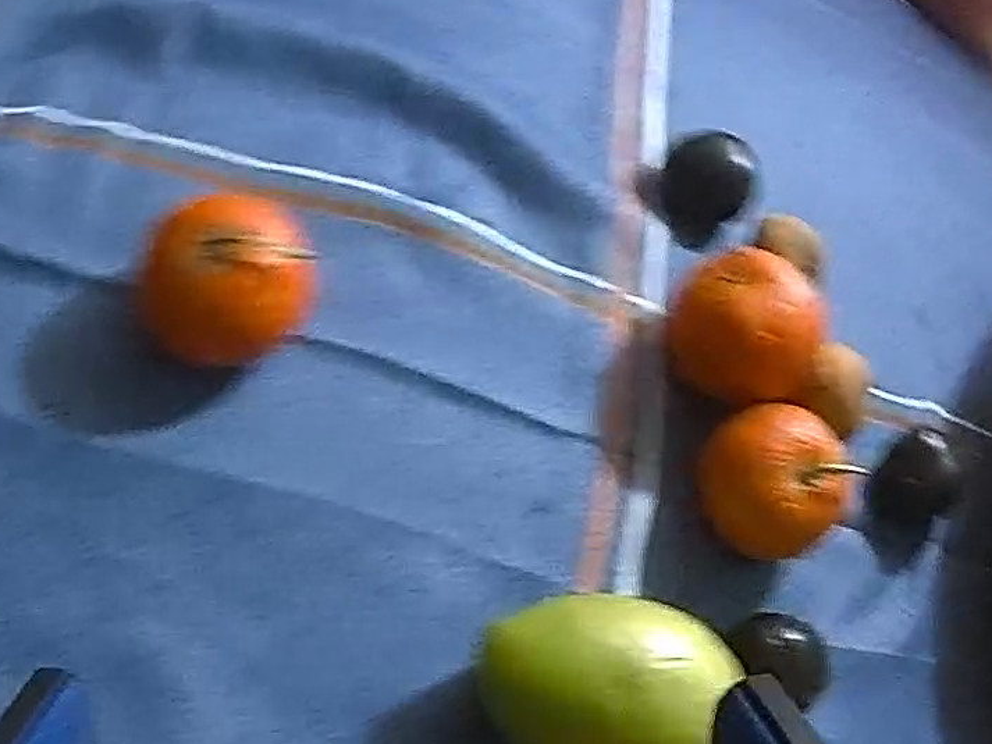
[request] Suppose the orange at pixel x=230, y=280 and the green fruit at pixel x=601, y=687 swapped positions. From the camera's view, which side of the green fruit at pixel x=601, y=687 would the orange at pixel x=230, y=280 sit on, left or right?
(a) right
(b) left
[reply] (a)
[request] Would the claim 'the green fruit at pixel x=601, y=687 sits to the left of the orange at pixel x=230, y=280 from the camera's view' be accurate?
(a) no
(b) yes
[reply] (a)
